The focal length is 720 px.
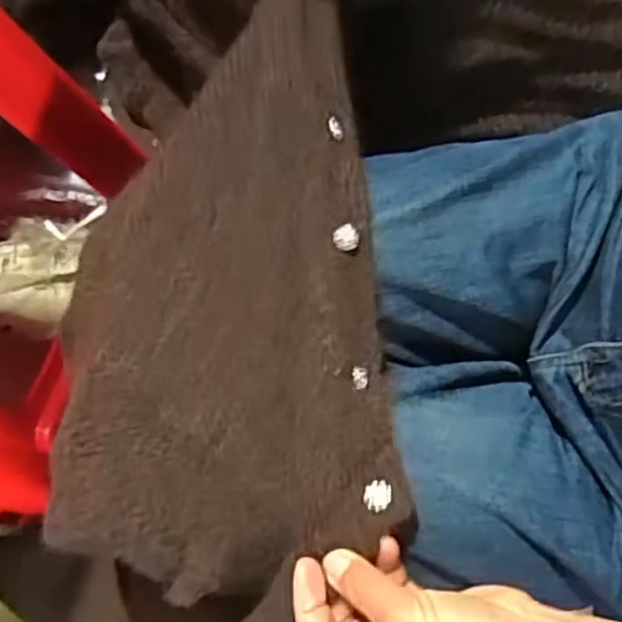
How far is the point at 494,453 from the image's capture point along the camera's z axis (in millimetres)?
413

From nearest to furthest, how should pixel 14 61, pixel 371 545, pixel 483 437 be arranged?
pixel 371 545 → pixel 483 437 → pixel 14 61

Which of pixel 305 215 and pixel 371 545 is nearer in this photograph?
pixel 371 545

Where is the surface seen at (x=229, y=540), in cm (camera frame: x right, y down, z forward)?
(-4.4, 12.7, 40.3)

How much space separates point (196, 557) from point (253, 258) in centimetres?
17.3

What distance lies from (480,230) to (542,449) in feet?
0.450

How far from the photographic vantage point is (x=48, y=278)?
82.8cm

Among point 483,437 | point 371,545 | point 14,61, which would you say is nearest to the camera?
point 371,545

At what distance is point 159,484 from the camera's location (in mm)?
399

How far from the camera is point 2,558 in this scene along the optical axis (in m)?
0.759

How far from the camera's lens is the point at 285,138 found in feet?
1.479

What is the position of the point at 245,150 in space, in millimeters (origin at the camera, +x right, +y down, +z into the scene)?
(-40, -99, 447)

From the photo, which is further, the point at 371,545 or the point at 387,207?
the point at 387,207

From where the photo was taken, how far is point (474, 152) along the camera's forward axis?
18.77 inches

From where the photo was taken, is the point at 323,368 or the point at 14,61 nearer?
the point at 323,368

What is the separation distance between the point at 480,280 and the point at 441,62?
0.311 meters

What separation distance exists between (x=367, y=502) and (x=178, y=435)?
109 mm

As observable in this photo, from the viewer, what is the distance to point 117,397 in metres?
0.411

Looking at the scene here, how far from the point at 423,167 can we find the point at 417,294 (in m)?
0.086

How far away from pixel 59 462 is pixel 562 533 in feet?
0.959

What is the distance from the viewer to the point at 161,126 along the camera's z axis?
86.4cm

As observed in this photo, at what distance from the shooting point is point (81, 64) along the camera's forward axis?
943 mm

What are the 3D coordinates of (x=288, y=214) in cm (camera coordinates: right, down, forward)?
(-1.3, -5.8, 43.5)
